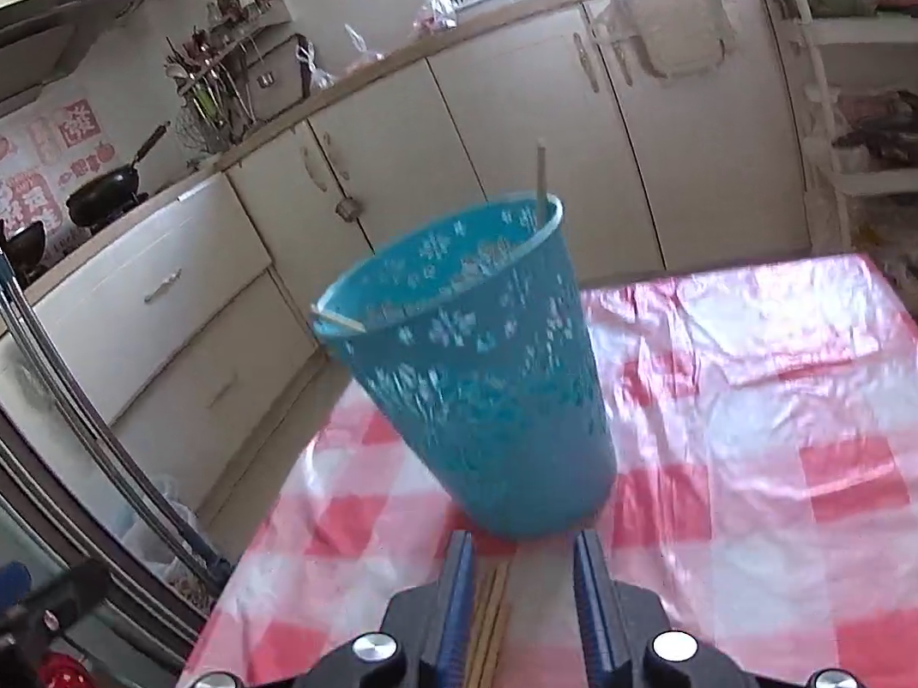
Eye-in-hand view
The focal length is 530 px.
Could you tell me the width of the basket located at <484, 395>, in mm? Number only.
109
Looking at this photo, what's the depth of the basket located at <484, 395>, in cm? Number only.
22.6
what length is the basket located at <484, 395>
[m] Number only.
0.187
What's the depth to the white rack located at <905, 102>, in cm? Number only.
66.6
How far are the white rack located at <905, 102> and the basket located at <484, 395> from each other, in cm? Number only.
104.2
